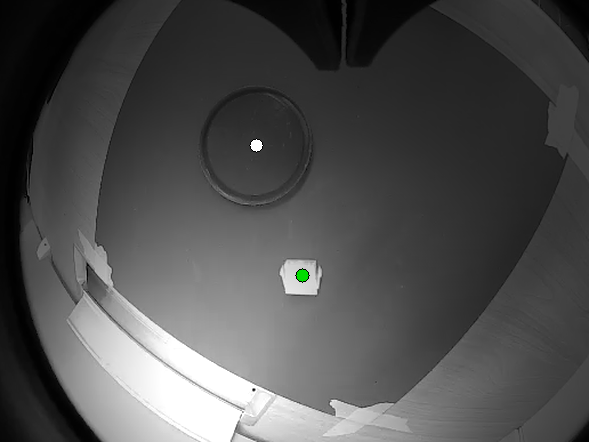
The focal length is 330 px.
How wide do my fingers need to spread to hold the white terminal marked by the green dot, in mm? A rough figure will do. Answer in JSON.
{"result_mm": 31}
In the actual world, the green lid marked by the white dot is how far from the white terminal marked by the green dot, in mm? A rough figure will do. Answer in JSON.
{"result_mm": 100}
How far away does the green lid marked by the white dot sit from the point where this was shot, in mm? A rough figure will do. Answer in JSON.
{"result_mm": 217}
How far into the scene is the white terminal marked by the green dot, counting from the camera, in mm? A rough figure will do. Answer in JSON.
{"result_mm": 238}
